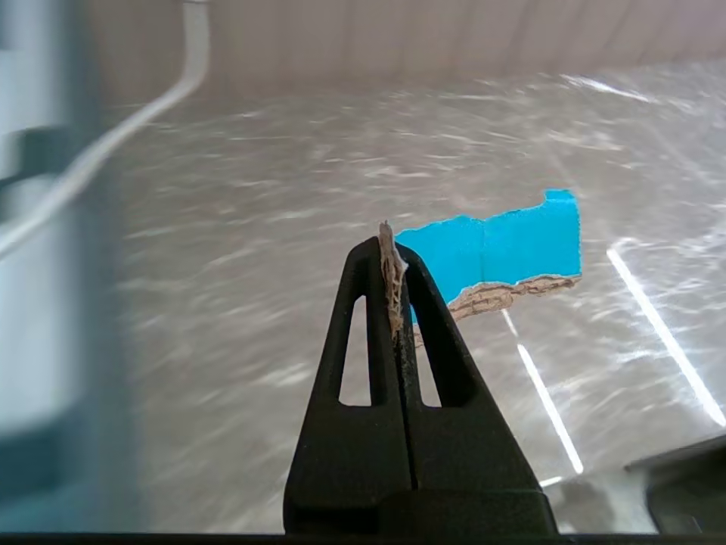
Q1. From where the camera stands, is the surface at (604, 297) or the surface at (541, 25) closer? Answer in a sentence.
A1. Pretty sure it's the surface at (604, 297).

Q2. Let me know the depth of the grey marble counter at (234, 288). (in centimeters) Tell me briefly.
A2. 44.2cm, roughly.

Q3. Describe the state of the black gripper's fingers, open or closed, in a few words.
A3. closed, or nearly so

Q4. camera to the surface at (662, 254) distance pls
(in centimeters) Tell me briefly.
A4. Looks like 54.2cm.

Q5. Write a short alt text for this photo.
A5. Black gripper holding a torn blue and brown piece

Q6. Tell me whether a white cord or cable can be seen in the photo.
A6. Yes, a blurry white cord is visible at the upper left.

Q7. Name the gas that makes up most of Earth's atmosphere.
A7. nitrogen

